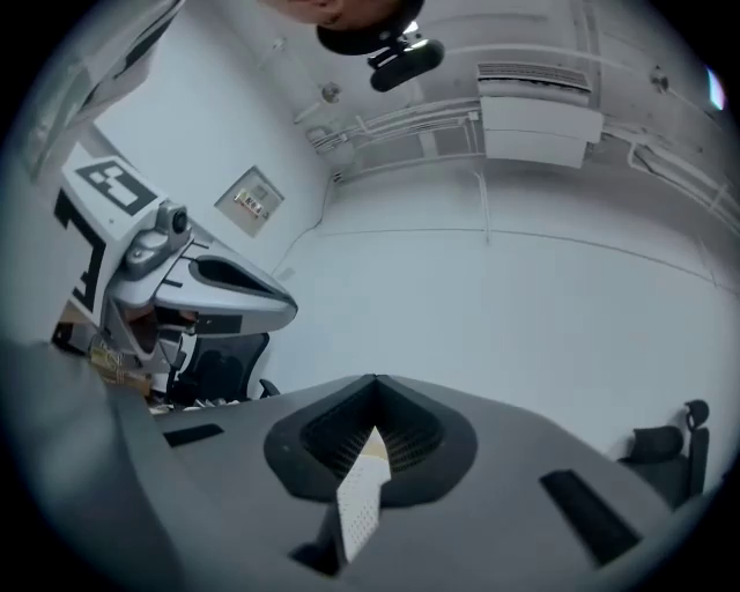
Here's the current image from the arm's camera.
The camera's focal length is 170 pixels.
Question: How far does the camera sit from the spot at 411,371? A rough figure will do.
Answer: 82 centimetres

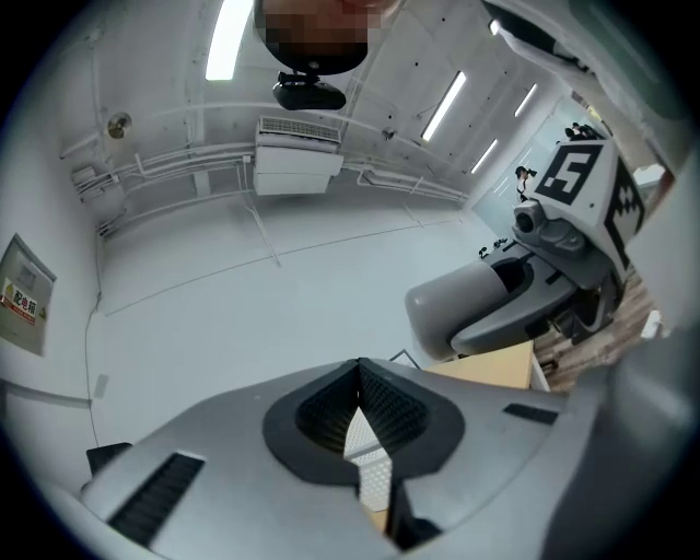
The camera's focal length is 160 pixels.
Question: How far does the camera sit from the spot at 434,228? A rough figure will do.
Answer: 286 centimetres

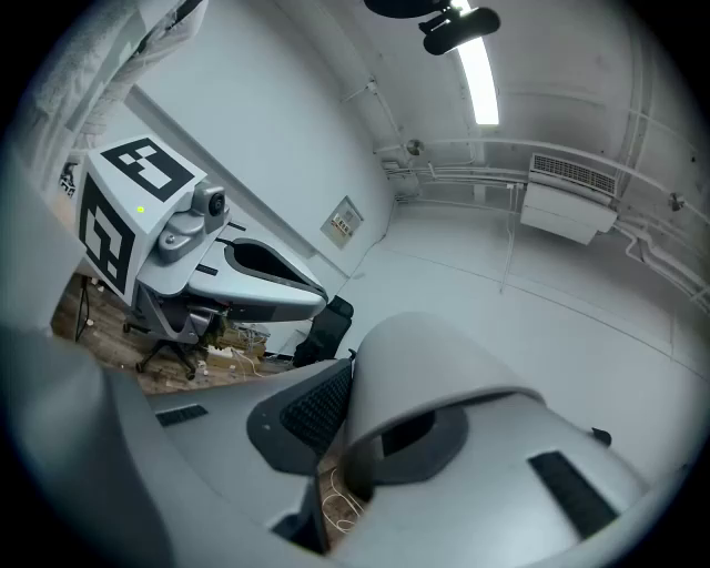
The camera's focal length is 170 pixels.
Question: How far does the camera sit from the spot at 418,208? A rough figure will do.
Answer: 234 centimetres

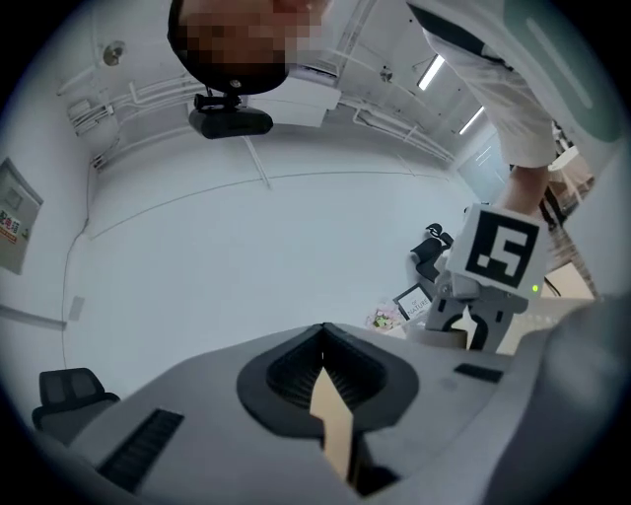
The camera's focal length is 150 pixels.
Question: How far does the camera sit from the spot at 224,252? A rough figure will do.
Answer: 79 centimetres

